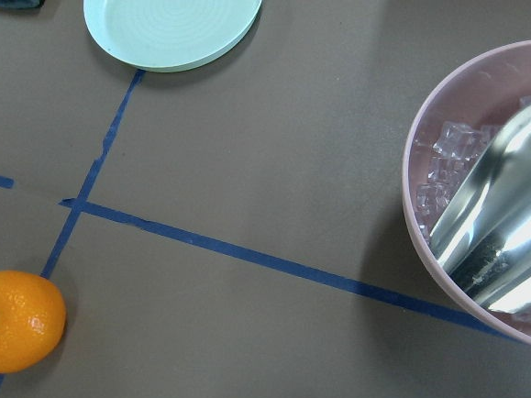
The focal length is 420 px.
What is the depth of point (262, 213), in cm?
36.4
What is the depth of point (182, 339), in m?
0.340
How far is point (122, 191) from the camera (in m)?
0.385
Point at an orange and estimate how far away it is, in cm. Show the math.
Pixel: (19, 307)
Opposite edges: (19, 271), (19, 370)
Apparent size = 370 - 271 = 99 px
Physical size: about 7.3 cm
Depth = focal length * physical size / apparent size = 420 * 7.3 / 99 = 31.0 cm
